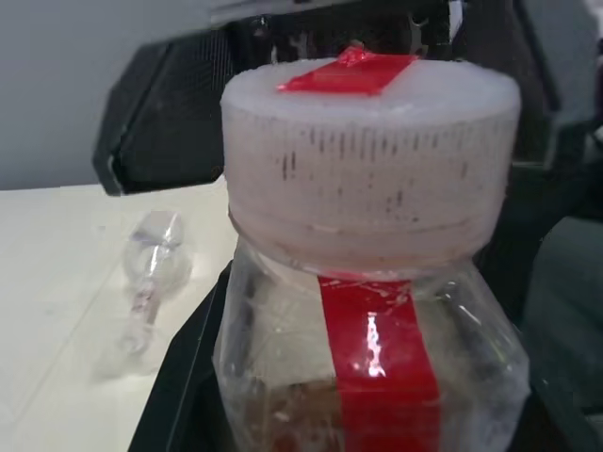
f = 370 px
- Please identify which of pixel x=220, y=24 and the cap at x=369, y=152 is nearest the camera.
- The cap at x=369, y=152.
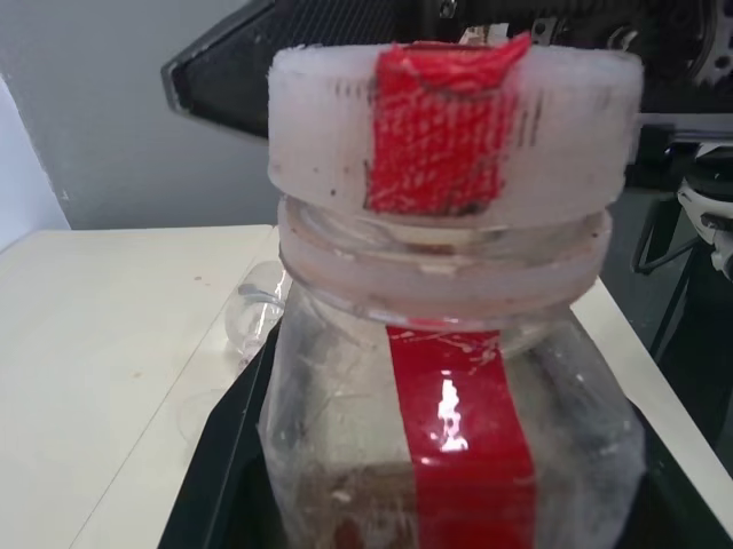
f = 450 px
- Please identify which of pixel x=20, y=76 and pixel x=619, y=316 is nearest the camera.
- Pixel x=619, y=316.
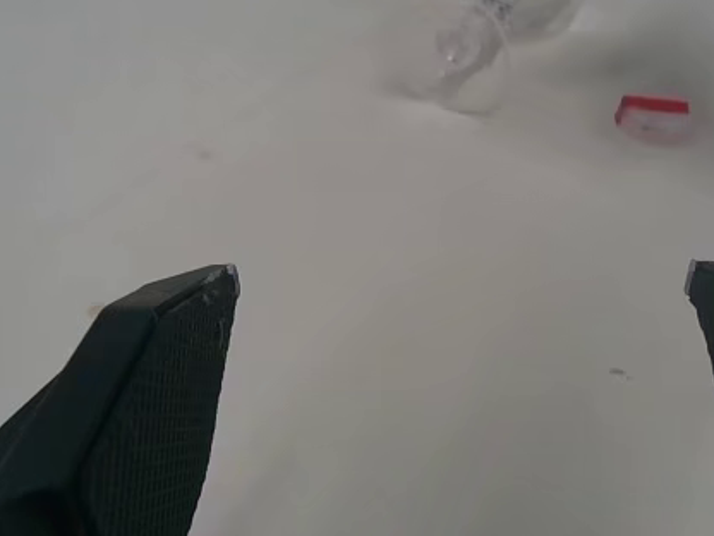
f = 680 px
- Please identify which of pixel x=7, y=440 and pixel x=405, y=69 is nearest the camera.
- Pixel x=7, y=440.
